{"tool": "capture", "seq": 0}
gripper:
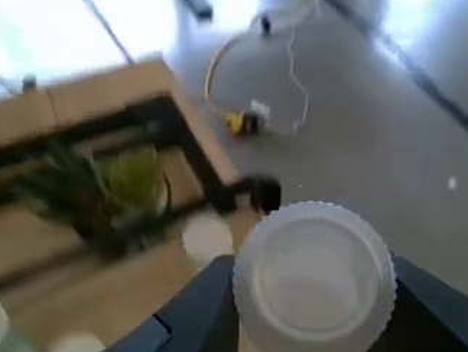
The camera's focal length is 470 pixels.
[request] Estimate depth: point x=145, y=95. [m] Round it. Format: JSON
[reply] {"estimate_m": 0.6}
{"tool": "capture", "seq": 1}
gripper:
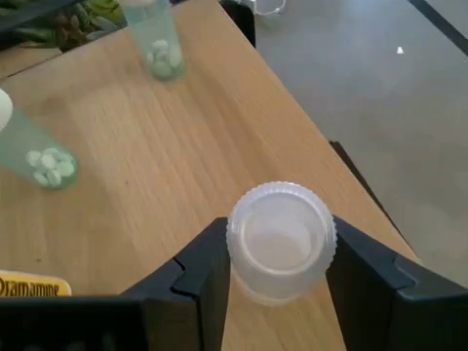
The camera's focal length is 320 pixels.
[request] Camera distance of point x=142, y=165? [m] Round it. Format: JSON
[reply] {"estimate_m": 0.2}
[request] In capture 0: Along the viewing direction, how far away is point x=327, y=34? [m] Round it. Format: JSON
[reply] {"estimate_m": 2.2}
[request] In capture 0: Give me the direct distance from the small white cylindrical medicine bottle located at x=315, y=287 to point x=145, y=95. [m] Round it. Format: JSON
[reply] {"estimate_m": 0.6}
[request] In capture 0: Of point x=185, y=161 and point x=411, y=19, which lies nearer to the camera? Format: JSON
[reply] {"estimate": "point x=185, y=161"}
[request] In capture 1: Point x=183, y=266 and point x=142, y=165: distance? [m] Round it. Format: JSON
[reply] {"estimate_m": 0.1}
